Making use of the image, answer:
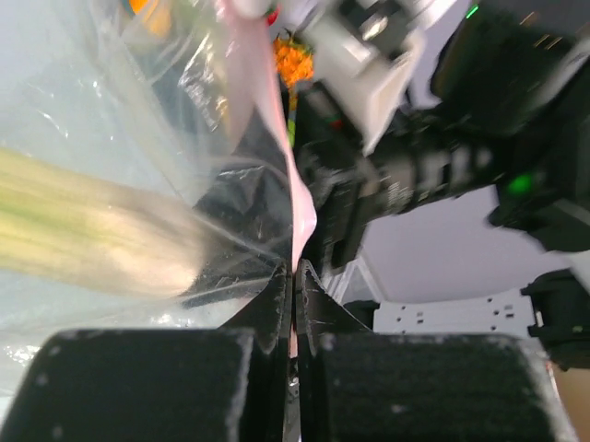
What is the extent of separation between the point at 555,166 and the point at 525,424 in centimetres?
20.9

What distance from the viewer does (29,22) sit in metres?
0.354

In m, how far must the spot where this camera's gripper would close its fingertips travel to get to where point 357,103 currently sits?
0.077

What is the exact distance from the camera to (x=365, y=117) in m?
0.160

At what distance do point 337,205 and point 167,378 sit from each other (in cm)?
14.3

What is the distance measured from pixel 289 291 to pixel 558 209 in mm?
174

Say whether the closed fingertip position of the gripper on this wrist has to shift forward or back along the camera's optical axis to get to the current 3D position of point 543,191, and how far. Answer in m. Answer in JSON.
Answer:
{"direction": "forward", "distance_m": 0.050}

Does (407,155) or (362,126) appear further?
(407,155)

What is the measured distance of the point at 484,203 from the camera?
694 mm

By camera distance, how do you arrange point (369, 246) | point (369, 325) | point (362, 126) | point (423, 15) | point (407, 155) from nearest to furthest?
point (423, 15)
point (362, 126)
point (407, 155)
point (369, 325)
point (369, 246)

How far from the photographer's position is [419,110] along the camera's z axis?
20.9cm

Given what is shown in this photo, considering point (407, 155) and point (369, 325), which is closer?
point (407, 155)

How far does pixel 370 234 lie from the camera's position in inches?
33.11

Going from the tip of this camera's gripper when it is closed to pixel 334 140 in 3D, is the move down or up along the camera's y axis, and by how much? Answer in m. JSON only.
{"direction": "up", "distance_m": 0.056}

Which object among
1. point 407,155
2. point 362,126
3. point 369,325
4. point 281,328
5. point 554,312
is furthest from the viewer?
point 369,325

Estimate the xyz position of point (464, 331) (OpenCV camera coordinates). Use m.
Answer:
(0.203, 0.131, 0.437)

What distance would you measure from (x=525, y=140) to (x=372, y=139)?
93 mm

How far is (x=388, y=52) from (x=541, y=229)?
0.493ft

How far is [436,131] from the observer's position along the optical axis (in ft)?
0.668

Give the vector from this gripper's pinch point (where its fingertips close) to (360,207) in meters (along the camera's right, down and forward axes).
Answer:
(0.033, -0.026, 0.031)

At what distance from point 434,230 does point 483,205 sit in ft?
0.368

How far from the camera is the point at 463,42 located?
163 millimetres

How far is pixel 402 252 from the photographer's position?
2.736 feet

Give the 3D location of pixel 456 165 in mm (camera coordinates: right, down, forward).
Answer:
(91, -34, 206)

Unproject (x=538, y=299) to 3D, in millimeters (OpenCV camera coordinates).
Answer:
(270, 85, 401)

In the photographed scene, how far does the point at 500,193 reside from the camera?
0.219 metres
